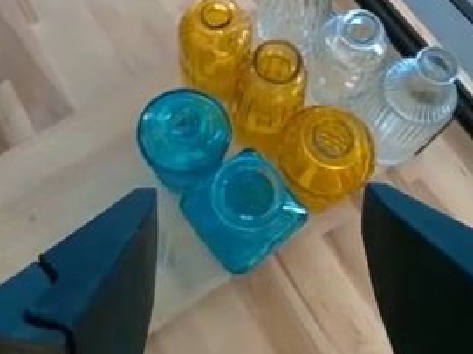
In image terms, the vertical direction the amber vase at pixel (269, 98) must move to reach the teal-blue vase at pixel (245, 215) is down.
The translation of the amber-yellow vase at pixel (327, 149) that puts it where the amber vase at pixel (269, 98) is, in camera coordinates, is 0.038 meters to the left, 0.036 meters up and 0.020 meters forward.
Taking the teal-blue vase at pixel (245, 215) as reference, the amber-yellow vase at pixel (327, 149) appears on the right side in the photo.
